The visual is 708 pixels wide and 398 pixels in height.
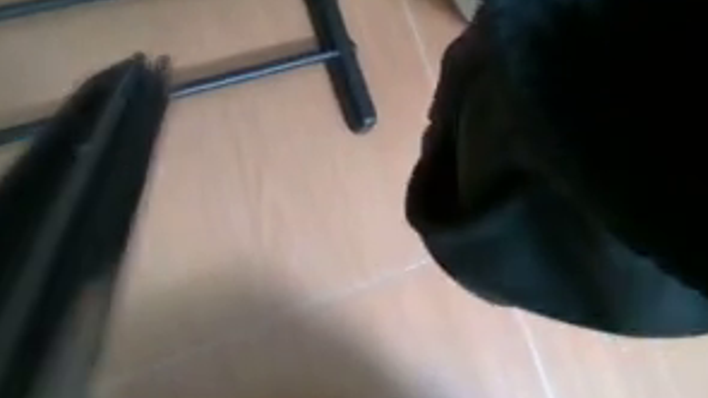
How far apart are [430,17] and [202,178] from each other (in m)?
0.426

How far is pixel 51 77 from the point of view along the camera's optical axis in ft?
3.316

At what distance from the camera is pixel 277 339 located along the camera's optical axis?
1042 millimetres

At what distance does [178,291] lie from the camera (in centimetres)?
102.0

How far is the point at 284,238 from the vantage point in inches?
41.91

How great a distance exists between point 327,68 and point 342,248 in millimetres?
257

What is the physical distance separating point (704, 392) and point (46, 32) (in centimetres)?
108.5

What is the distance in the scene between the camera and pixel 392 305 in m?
1.091

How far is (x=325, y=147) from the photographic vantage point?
1.099m

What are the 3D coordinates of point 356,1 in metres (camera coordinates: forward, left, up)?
(1.145, -0.004, 0.298)

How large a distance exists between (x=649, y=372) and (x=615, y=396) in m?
0.069

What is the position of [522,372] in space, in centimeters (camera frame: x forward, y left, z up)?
(112.6, -23.8, -24.3)

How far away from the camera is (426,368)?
1090 mm

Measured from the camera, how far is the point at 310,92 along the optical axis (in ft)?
3.622

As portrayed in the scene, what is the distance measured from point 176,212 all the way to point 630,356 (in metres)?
0.696

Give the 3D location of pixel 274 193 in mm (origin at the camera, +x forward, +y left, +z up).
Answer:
(1071, 107, 10)

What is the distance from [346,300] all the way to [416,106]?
0.303 m

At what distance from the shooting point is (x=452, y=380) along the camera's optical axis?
109.8 cm
